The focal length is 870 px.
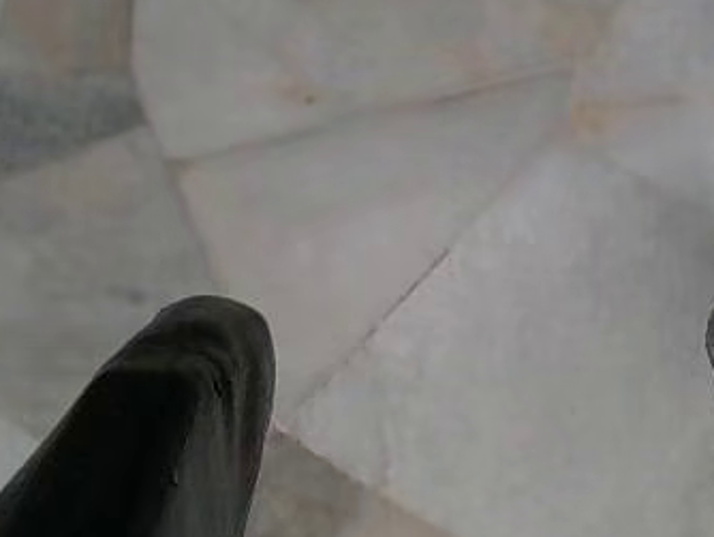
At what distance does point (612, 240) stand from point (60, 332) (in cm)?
50.4

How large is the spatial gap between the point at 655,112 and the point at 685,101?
2.2cm

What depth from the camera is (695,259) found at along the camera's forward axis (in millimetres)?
613

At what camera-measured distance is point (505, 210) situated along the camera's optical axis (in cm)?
65.9

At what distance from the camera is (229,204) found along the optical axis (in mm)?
743

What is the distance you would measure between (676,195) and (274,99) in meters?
0.32

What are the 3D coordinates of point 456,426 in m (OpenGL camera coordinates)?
(0.080, -0.126, -0.691)

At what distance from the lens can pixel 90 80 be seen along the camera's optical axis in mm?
780

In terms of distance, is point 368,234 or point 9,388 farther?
point 9,388

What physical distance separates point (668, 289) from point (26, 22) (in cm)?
59.2

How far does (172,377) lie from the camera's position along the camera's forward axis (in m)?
0.08

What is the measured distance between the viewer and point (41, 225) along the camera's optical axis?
82.1 cm

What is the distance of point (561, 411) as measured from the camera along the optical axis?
2.160ft

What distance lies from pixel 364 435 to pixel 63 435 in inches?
26.13

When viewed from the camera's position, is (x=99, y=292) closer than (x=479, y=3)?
No

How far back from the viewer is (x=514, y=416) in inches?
26.47

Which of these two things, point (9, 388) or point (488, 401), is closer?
point (488, 401)

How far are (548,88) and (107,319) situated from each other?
43.7 centimetres

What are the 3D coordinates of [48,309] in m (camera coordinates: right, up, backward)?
(-0.280, -0.038, -0.831)

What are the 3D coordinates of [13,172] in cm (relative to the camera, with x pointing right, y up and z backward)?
(-30.8, 8.7, -82.6)

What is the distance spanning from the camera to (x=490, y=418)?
2.231 ft
